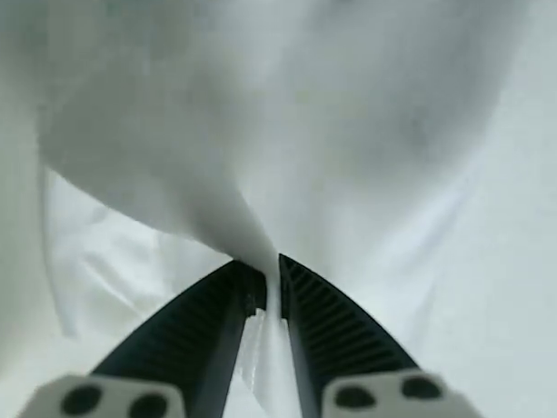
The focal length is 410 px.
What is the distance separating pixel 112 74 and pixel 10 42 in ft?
0.108

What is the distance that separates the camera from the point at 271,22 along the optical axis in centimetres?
12.8

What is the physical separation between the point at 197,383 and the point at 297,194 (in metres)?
0.088

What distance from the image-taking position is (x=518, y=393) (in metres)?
0.209

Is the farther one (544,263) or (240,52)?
(544,263)

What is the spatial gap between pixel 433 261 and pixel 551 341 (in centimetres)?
7.8

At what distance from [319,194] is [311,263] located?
0.098ft

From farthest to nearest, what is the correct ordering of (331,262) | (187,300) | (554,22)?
(331,262) > (554,22) > (187,300)

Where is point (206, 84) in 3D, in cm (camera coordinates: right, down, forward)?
(-2.4, -4.1, 13.6)

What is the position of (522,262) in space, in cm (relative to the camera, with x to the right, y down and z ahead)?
(10.0, 2.2, 17.2)

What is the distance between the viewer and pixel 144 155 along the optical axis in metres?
0.143

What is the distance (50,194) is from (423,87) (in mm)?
137

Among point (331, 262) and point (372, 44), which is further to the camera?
point (331, 262)

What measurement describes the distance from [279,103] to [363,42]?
0.033 meters

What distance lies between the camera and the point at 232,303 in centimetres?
10.6

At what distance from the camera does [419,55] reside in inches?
5.25

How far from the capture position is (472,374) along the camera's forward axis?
0.660 ft

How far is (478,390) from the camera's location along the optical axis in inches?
8.12

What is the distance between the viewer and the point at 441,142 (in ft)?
0.484

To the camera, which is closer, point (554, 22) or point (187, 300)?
point (187, 300)

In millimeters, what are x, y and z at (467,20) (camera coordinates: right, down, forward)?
(59, -59, 128)

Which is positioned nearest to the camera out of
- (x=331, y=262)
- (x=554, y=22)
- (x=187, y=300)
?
(x=187, y=300)

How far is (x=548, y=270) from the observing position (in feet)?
0.572
